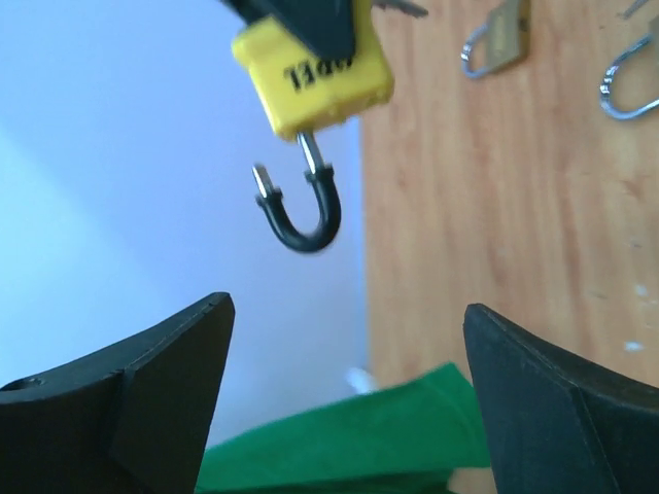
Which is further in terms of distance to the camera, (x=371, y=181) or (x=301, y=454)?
(x=371, y=181)

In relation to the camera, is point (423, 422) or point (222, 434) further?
point (222, 434)

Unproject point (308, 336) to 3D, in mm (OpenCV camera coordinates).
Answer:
(-34, 147, 735)

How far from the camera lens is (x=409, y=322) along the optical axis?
61.4 cm

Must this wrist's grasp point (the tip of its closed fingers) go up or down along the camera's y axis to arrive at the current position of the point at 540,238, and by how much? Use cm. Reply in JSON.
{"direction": "up", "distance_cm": 2.8}

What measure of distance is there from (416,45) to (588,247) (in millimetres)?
426

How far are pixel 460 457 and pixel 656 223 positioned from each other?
0.209 metres

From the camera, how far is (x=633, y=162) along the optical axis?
316mm

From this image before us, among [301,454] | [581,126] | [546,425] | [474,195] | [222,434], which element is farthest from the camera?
[222,434]

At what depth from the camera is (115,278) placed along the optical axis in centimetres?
66.6

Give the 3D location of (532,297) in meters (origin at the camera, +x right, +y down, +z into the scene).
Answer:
(0.188, 0.047, 0.402)

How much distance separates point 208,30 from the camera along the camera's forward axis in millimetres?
815

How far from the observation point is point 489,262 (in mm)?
462

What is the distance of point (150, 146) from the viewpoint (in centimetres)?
72.8

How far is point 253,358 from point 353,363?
0.168 metres

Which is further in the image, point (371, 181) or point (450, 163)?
point (371, 181)

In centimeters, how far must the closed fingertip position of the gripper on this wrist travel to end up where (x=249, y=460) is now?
14.8

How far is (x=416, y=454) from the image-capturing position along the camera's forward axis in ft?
0.848

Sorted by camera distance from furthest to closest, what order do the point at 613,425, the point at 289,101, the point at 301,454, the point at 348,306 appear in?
1. the point at 348,306
2. the point at 301,454
3. the point at 289,101
4. the point at 613,425

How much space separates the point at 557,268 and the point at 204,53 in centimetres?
69.9

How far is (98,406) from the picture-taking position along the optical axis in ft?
0.235

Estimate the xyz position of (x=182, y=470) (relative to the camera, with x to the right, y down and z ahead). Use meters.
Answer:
(-0.035, 0.054, 0.108)

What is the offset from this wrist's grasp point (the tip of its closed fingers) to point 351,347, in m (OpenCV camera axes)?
(0.032, 0.150, 0.604)

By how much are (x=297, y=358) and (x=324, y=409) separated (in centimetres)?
46.3

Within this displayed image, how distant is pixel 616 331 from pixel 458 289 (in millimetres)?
203

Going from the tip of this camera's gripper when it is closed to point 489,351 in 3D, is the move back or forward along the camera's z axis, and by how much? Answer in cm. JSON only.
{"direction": "back", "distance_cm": 3.2}

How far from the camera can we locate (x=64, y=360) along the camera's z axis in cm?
61.9
